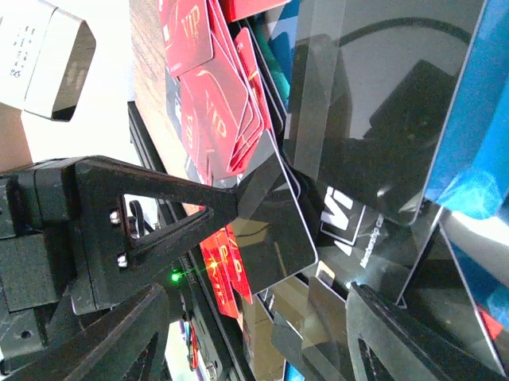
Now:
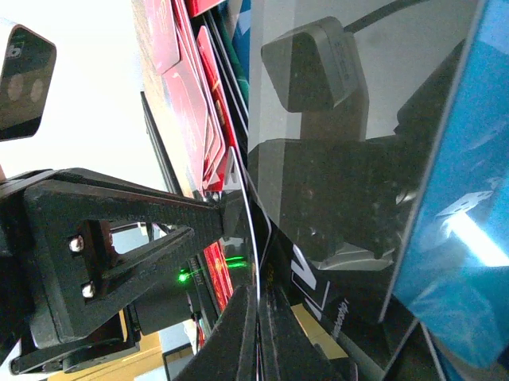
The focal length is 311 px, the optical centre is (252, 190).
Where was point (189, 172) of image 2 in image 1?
[193, 169]
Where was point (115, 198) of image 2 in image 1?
[149, 177]
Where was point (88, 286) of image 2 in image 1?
[123, 257]
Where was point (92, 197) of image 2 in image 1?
[132, 171]
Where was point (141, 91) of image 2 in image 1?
[130, 101]
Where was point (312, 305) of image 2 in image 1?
[342, 244]
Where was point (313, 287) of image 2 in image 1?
[344, 227]
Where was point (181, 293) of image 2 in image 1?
[175, 291]
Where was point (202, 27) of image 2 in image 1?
[244, 28]
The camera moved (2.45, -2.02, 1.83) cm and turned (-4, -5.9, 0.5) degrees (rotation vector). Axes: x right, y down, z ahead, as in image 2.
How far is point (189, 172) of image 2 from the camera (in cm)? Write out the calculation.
Match in image 1: (193, 169)
Lens distortion: small
Without the rotation = (193, 169) rotated by (4, 5.9, -0.5) degrees = (225, 148)
Parallax in x = 225 - 189 = 36 px
Pixels from centre = 225 - 252 = -27 px
Depth = (focal length * move right - pixels from centre * move ahead) / parallax = (311 * 2.45 - (-27) * 1.83) / 36 = (761.95 - (-49.41)) / 36 = 811.36 / 36 = 22.5 cm
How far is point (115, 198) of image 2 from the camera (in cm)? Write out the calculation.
Match in image 1: (149, 177)
Lens distortion: small
Without the rotation = (149, 177) rotated by (4, 5.9, -0.5) degrees = (183, 157)
Parallax in x = 183 - 115 = 68 px
Pixels from centre = 183 - 252 = -69 px
Depth = (focal length * move right - pixels from centre * move ahead) / parallax = (311 * 2.45 - (-69) * 1.83) / 68 = (761.95 - (-126.27)) / 68 = 888.22 / 68 = 13.1 cm
